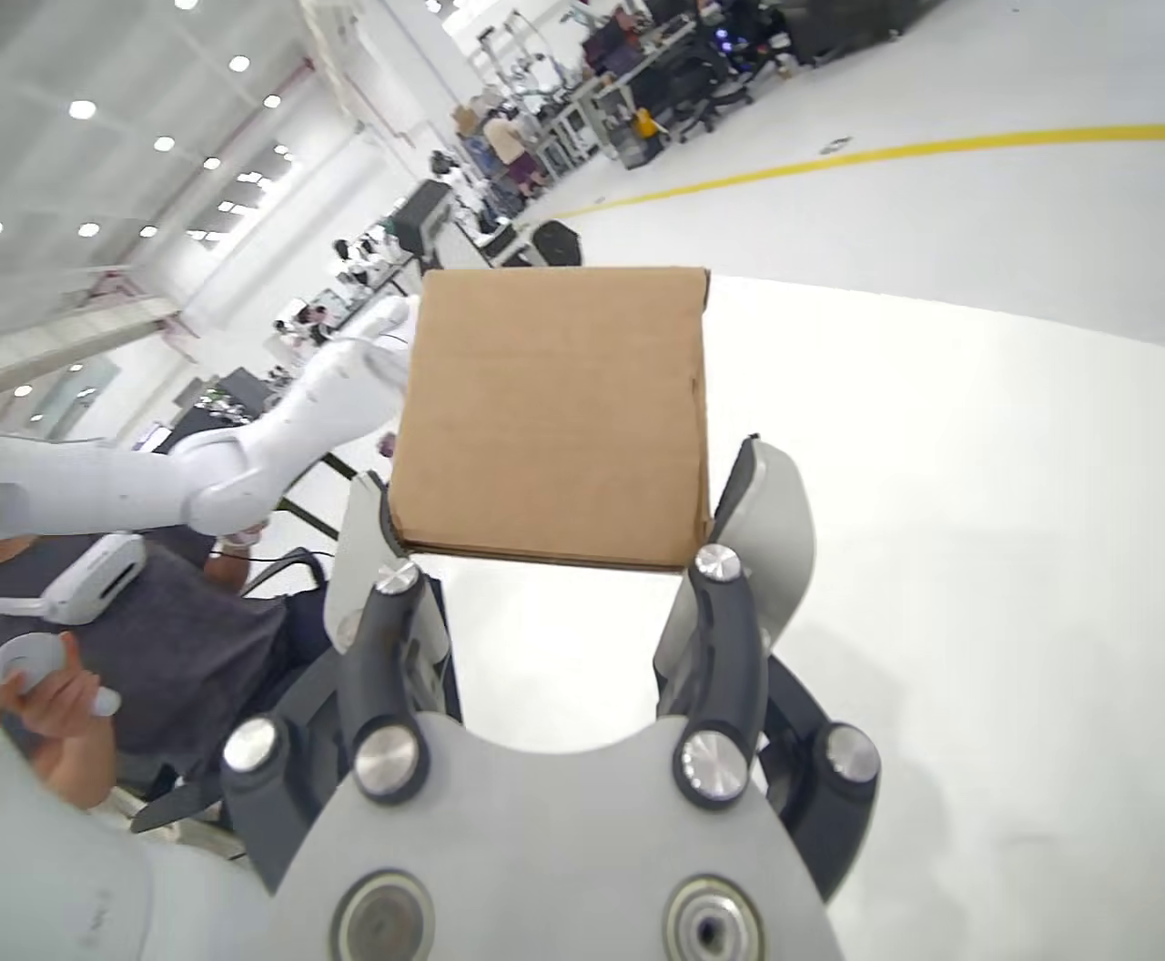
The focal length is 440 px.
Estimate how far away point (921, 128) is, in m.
1.694
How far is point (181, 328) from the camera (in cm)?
515.7
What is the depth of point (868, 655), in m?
0.259
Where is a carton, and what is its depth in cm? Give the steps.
Location: (555, 410)
Opposite edges: (401, 419), (706, 419)
Size in the image = 706 − 401 = 305 px
Actual size ≈ 8.0 cm
Depth = focal length × actual size ÷ size in the image = 440 × 8.0 ÷ 305 = 11.5 cm
